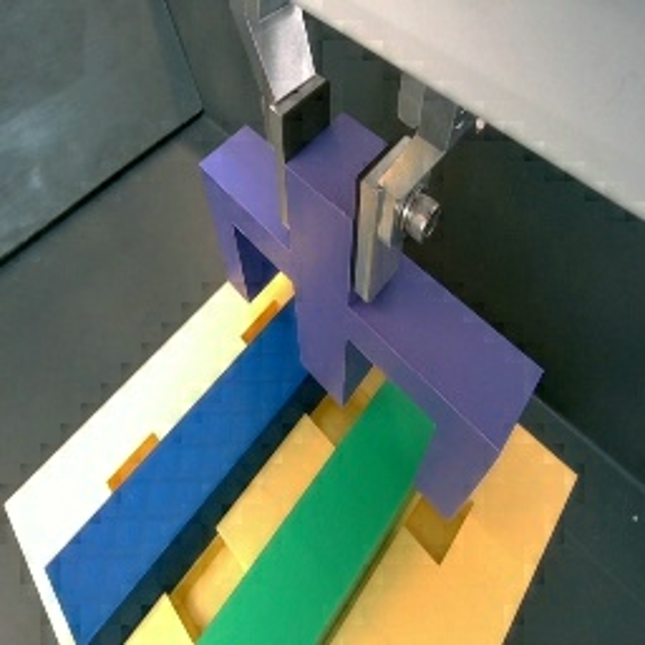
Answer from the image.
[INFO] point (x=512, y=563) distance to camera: 198 mm
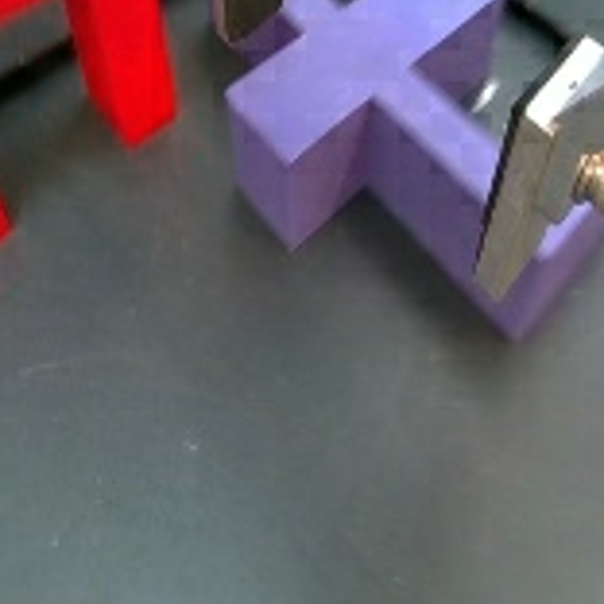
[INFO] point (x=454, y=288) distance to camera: 185 mm
